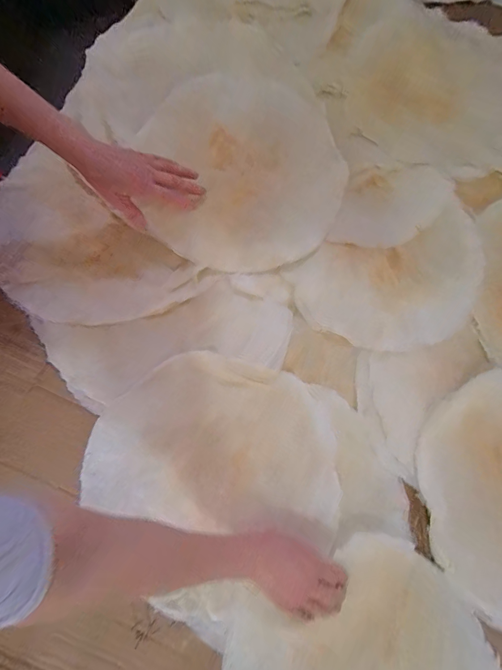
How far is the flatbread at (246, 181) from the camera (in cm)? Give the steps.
Edge pixels: (137, 147), (337, 147)
Actual size: about 32.2 cm
Apparent size = 337 - 137 = 200 px
Focal length: about 310 px
Distance from the camera = focal length * actual size / apparent size = 310 * 32.2 / 200 = 49.9 cm
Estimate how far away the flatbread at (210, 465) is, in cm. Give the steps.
Edge pixels: (88, 439), (341, 493)
Actual size: about 37.7 cm
Apparent size = sqrt((341 - 88)^2 + (493 - 439)^2) = 259 px
Distance from the camera = focal length * actual size / apparent size = 310 * 37.7 / 259 = 45.1 cm
